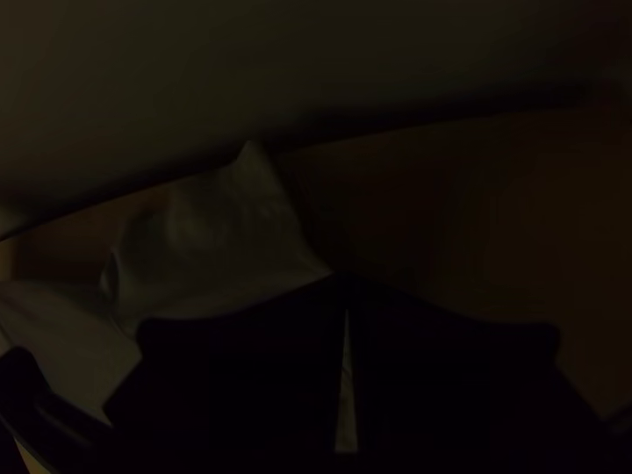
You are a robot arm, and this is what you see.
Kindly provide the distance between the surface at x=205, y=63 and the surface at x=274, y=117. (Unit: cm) 8.1 cm.
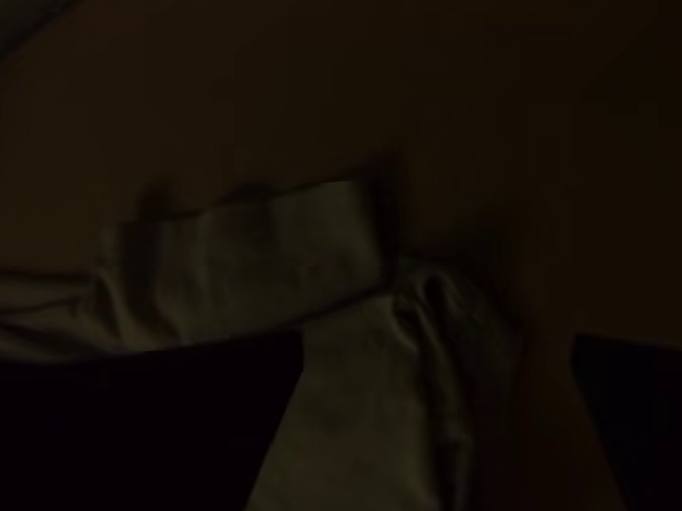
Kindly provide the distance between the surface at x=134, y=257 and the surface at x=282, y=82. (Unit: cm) 13.2 cm.
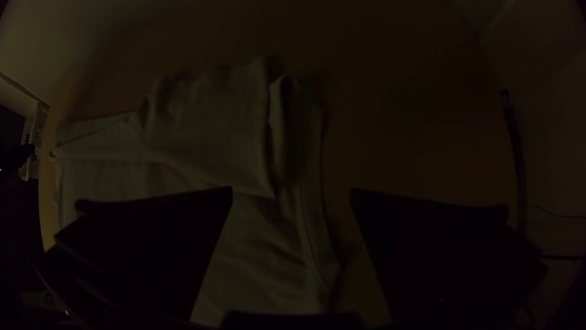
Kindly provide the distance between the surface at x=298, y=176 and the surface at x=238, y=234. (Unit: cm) 8.7 cm.
